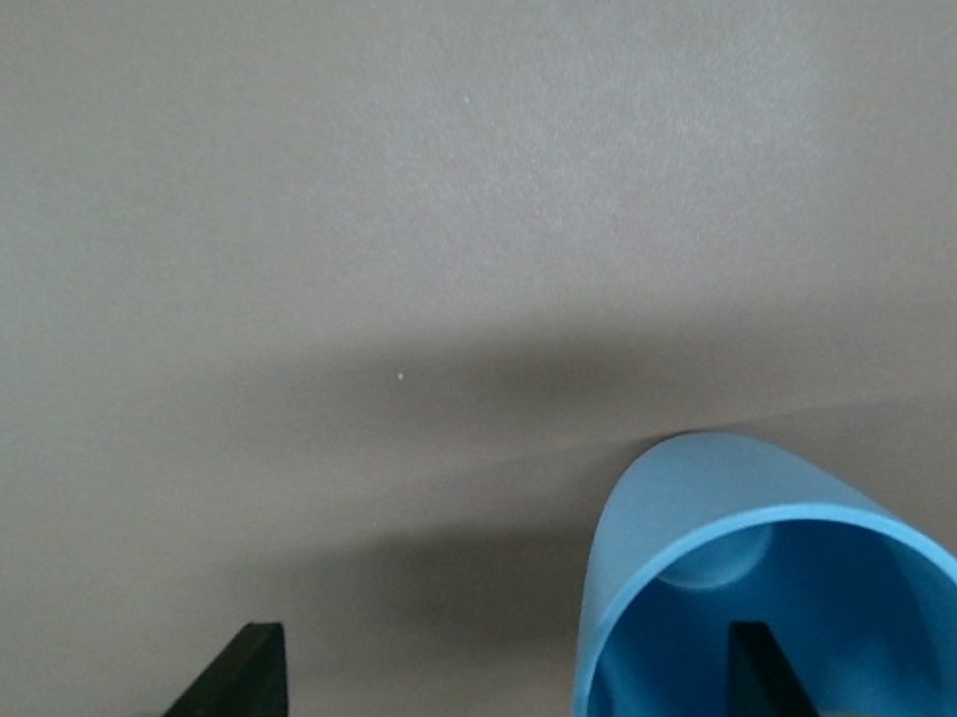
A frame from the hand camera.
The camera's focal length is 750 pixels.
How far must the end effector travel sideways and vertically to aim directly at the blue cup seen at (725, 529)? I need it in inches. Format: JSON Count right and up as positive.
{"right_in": 1.6, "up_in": 1.3}
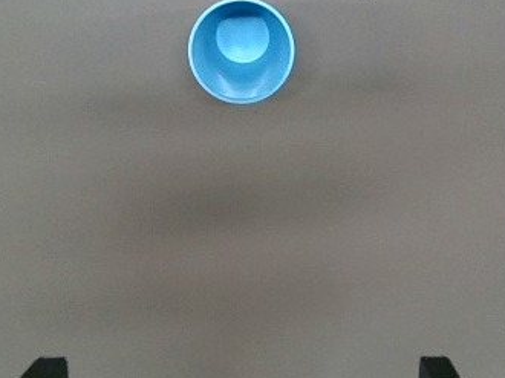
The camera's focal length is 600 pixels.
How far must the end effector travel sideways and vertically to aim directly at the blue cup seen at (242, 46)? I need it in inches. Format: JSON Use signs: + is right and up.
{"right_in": -1.0, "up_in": 4.6}
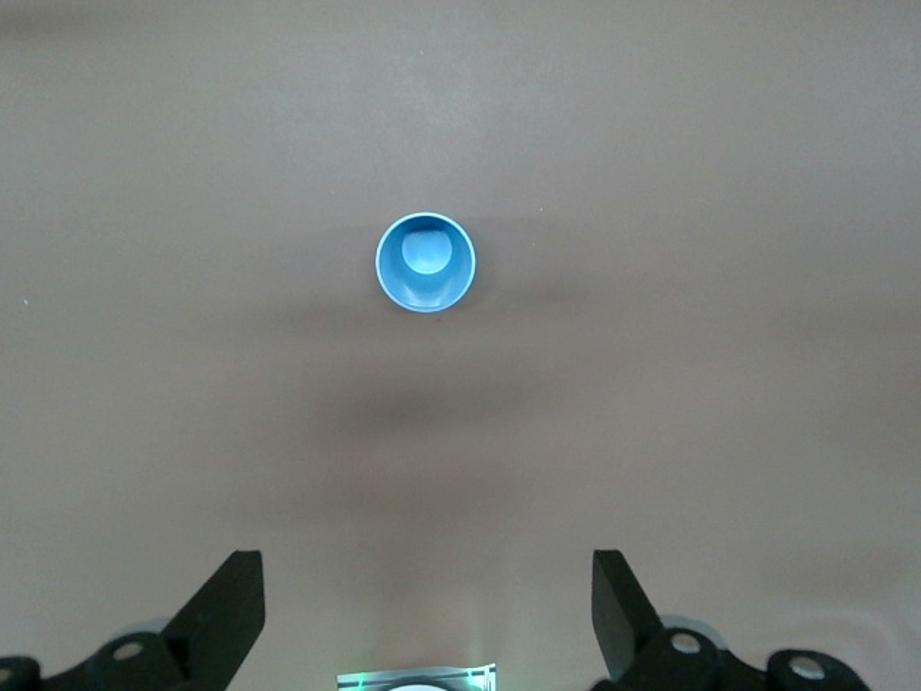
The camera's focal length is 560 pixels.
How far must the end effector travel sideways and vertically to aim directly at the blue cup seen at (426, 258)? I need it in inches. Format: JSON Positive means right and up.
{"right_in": -1.0, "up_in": 4.6}
